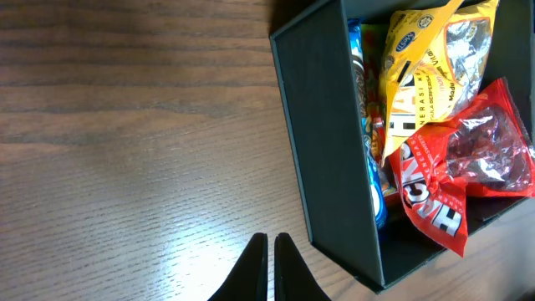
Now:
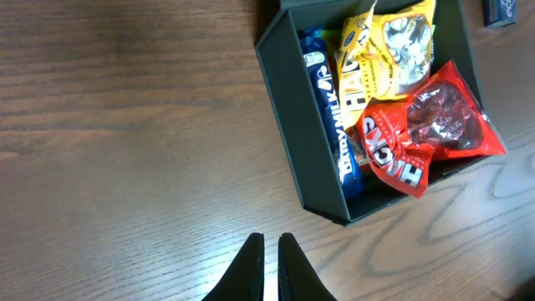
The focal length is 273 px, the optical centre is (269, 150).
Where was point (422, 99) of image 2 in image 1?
[469, 126]
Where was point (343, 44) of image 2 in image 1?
[396, 48]
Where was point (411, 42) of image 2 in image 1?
[470, 52]
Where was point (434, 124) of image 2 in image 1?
[479, 158]
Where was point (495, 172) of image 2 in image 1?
hidden
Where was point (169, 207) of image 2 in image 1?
[142, 249]
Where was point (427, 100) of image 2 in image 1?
[474, 128]
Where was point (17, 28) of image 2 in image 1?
out of view
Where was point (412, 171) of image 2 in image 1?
[450, 216]
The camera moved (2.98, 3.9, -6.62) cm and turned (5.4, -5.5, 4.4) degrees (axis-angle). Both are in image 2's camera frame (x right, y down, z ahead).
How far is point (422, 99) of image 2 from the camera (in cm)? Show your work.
Match in image 1: (469, 126)
Lens distortion: small
Corrected for the turn = (469, 126) rotated by (-5.4, 5.5, -4.4) degrees = (509, 133)
Shift in x = 509 - 422 = 87 px
Pixels from centre = 509 - 269 = 240 px
Depth = (focal length × move right - pixels from centre × move ahead) / shift = (273 × 2.98 - 240 × (-6.62)) / 87 = (813.54 - (-1588.8)) / 87 = 2402.34 / 87 = 27.6 cm
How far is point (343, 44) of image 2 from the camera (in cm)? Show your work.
Match in image 1: (396, 48)
Lens distortion: small
Corrected for the turn = (396, 48) rotated by (-5.4, 5.5, -4.4) degrees = (417, 62)
Shift in x = 417 - 343 = 74 px
Pixels from centre = 417 - 269 = 148 px
Depth = (focal length × move right - pixels from centre × move ahead) / shift = (273 × 2.98 - 148 × (-6.62)) / 74 = (813.54 - (-979.76)) / 74 = 1793.3 / 74 = 24.2 cm
